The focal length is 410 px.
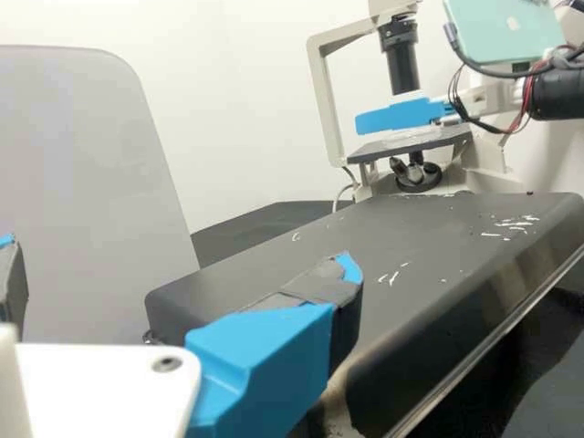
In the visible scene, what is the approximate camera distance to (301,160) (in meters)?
1.173

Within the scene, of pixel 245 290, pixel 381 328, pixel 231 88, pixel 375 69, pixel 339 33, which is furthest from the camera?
pixel 231 88

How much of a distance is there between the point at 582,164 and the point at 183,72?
0.942m

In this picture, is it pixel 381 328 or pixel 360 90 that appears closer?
pixel 381 328

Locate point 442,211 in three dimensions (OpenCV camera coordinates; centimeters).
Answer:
(15.1, -0.9, 40.5)

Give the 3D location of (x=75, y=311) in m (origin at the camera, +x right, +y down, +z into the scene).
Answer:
(-0.183, 0.078, 0.353)

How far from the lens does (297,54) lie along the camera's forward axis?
3.541 feet

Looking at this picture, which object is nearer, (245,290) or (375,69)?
(245,290)

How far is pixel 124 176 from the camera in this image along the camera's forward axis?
15.42 inches

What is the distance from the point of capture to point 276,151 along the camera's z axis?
48.21 inches

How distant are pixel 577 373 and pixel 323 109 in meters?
0.504

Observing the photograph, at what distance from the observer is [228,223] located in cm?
115.7

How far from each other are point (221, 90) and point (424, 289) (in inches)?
41.97

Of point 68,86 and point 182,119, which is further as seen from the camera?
point 182,119

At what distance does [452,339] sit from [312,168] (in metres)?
0.946

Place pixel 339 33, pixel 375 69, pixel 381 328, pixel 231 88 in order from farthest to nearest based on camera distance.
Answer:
pixel 231 88, pixel 375 69, pixel 339 33, pixel 381 328

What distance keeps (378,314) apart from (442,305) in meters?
0.037

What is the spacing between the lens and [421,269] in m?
0.284

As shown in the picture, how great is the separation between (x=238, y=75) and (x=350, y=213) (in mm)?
884

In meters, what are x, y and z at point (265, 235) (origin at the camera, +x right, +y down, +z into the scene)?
(-0.055, 0.034, 0.900)

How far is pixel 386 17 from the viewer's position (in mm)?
566

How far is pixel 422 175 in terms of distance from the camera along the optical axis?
61.0 cm

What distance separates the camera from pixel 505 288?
27.3cm
